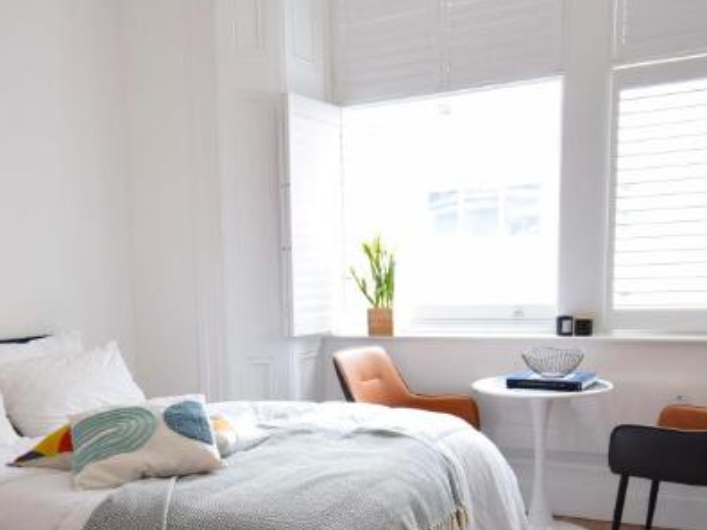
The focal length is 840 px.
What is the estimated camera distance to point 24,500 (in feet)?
6.63

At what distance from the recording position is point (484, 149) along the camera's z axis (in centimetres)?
488

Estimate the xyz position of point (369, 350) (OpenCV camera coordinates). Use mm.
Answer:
(64, 455, 4350)

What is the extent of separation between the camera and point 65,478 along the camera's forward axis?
7.39ft

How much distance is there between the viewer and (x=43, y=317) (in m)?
3.92

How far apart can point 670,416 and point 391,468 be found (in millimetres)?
2175

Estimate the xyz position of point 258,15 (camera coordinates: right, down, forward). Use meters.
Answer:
(-0.52, -1.27, 4.55)

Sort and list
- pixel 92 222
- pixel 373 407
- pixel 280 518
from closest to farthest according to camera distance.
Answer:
pixel 280 518 < pixel 373 407 < pixel 92 222

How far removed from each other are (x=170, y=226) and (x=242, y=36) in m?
1.03

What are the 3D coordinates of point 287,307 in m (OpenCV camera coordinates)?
(-0.37, 0.24, 4.51)

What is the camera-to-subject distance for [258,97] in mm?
4526

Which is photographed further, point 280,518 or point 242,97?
point 242,97

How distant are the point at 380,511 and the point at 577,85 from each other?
3068mm

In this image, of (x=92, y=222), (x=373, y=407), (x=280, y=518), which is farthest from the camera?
(x=92, y=222)

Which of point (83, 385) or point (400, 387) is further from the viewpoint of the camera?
point (400, 387)

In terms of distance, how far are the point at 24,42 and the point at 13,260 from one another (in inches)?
40.2

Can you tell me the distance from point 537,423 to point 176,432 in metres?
2.08

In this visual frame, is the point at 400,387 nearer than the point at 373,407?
No

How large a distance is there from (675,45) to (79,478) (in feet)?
11.5

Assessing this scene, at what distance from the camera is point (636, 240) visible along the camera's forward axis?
14.4 ft

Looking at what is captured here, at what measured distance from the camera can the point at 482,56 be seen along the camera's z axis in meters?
4.74

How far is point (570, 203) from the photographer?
4.50 meters

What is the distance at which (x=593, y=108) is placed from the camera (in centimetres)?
448
